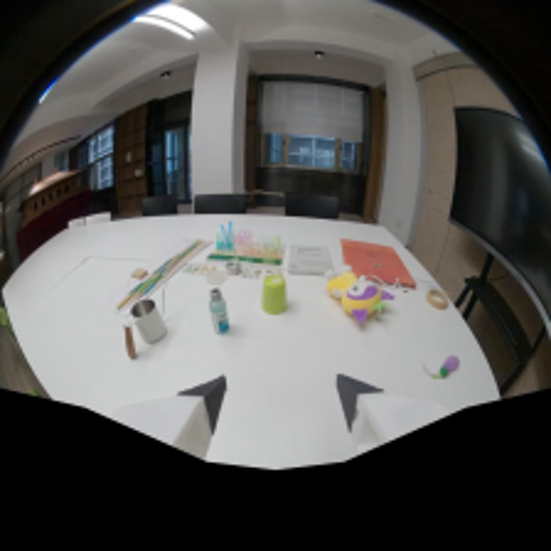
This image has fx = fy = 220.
Input: Is the yellow coil located at x=436, y=298 more remote from the camera than pixel x=222, y=306?
A. No B. Yes
Output: B
Input: depth of the blue cap located at x=222, y=328
A. 50.6 cm B. 72.5 cm C. 35.4 cm
Output: A
Input: Compare pixel x=412, y=387 with the metal cup located at x=148, y=321: which one is closer to the camera?
A. pixel x=412, y=387 B. the metal cup located at x=148, y=321
Output: A
Input: Find the distance between pixel x=357, y=232 and the camera.
A. 123.2 cm B. 66.5 cm
Output: A
